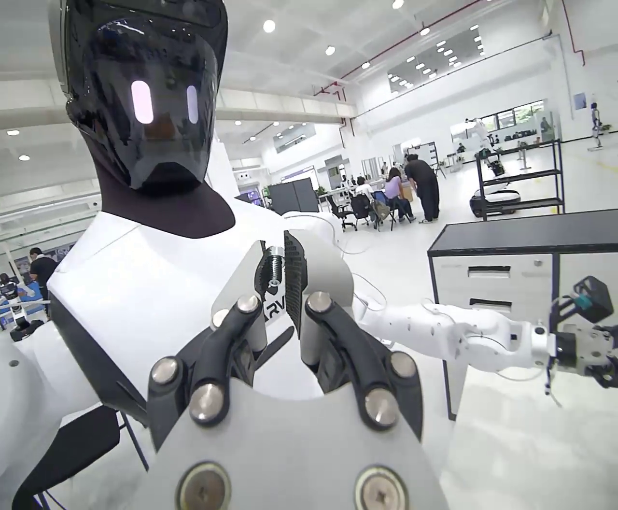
Q1. How much further from the lens than point <320, 258> is point <98, 372>?
A1. 0.1 m

Q2. How much distance separates the camera from point <494, 165>?
A. 3.8 m
B. 2.3 m
A2. B

Q3. Does point <510, 110> fall at a range of less than 2 m from the camera?
A. Yes
B. No
A3. B

